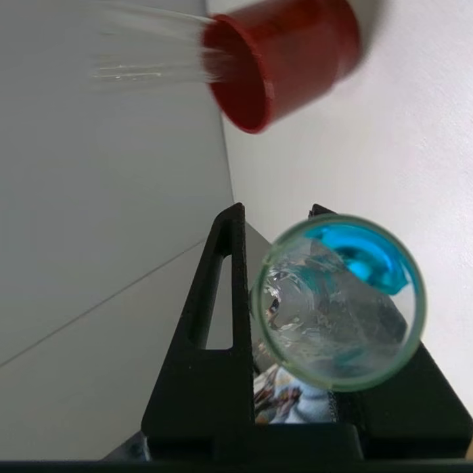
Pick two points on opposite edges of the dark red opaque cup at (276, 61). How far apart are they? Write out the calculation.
Actual size ≈ 10.1 cm
Edges: (221, 78), (359, 36)
Apparent size = sqrt((359 - 221)^2 + (78 - 36)^2) = 144 px
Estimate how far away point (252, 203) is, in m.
0.599
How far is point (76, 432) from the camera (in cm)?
74.9
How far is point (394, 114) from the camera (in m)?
0.309
